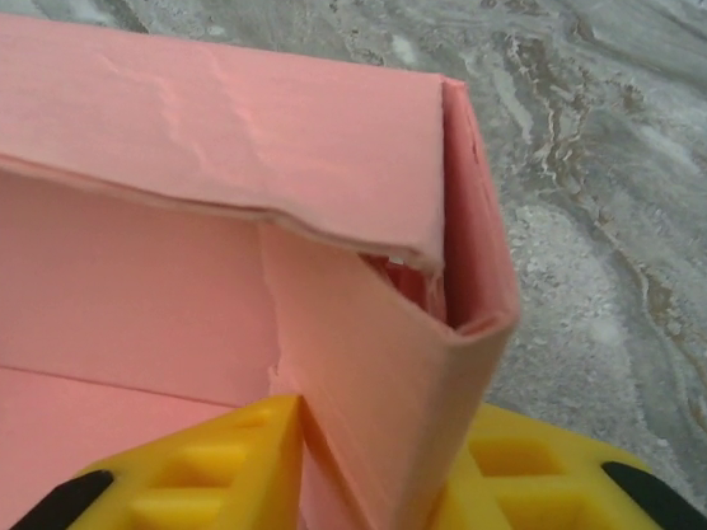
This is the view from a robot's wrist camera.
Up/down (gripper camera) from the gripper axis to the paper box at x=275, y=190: up
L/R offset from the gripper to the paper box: 0.4 inches to the left
